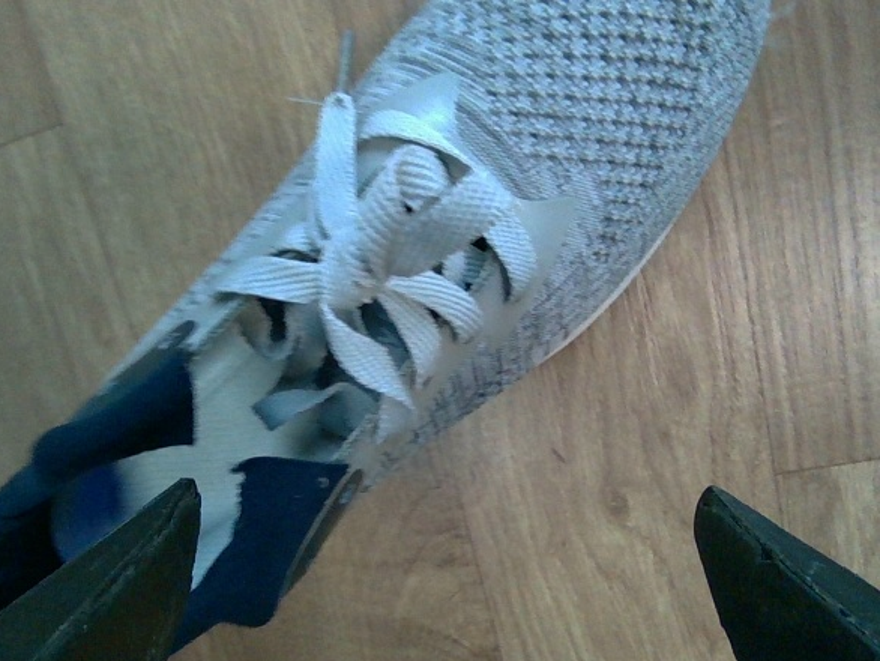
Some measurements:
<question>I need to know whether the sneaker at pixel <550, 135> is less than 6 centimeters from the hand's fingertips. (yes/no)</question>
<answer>No.</answer>
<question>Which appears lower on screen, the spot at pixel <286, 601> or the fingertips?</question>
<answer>The spot at pixel <286, 601>.</answer>
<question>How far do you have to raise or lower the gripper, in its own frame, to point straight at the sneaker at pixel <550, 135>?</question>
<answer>Up: 4.9 centimeters.</answer>
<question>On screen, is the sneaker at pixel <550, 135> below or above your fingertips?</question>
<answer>Above.</answer>
